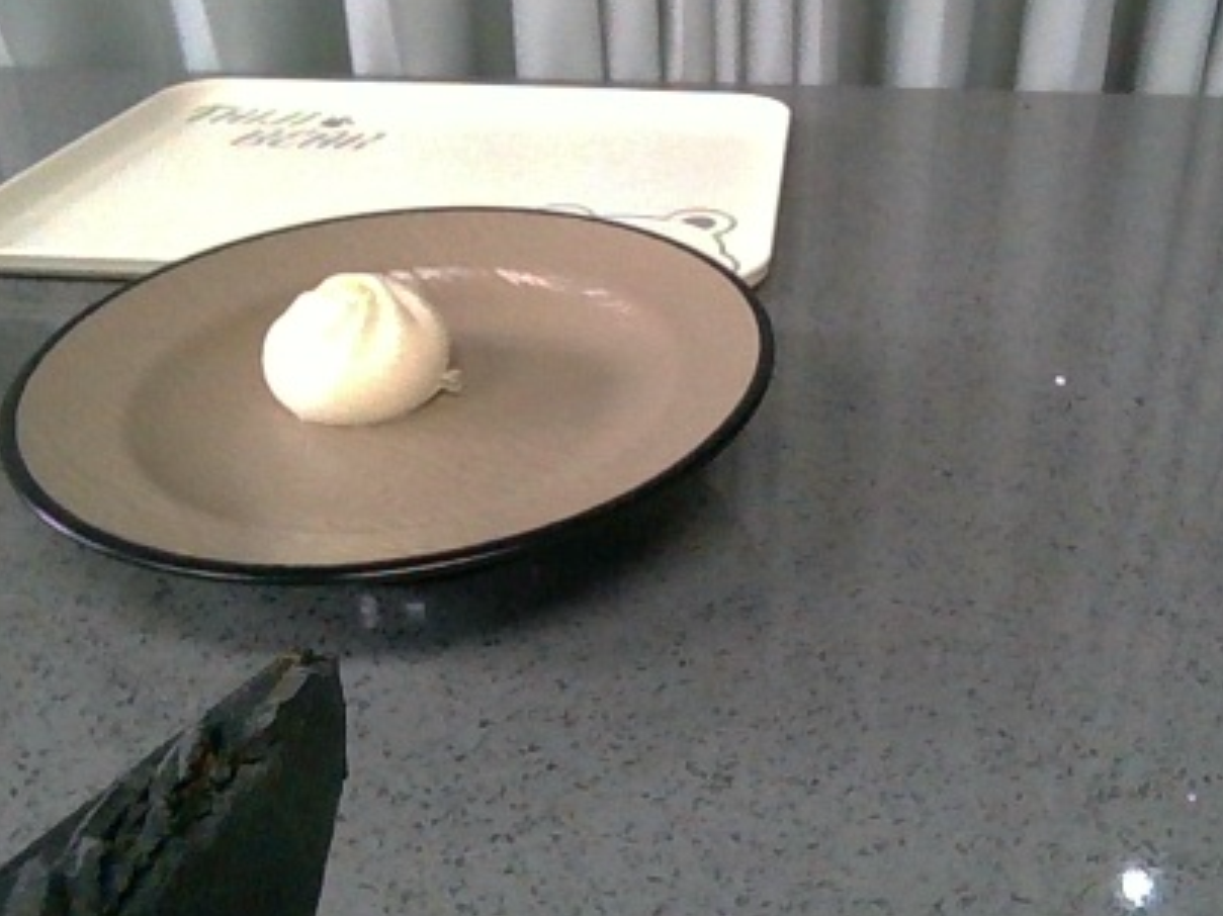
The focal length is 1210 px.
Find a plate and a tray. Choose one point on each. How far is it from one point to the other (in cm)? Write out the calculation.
Plate: pixel (611, 356), depth ≈ 40.9 cm
Tray: pixel (220, 159), depth ≈ 65.4 cm
Gap across the image ≈ 26.2 cm
Depth gap = 65.4 - 40.9 = 24.5 cm
Straight-line distance = √(gap across the image² + depth gap²) = √(26.2² + 24.5²) = 35.9 cm
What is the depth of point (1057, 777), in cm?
28.5
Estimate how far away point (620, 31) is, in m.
0.777
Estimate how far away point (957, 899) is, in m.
0.256
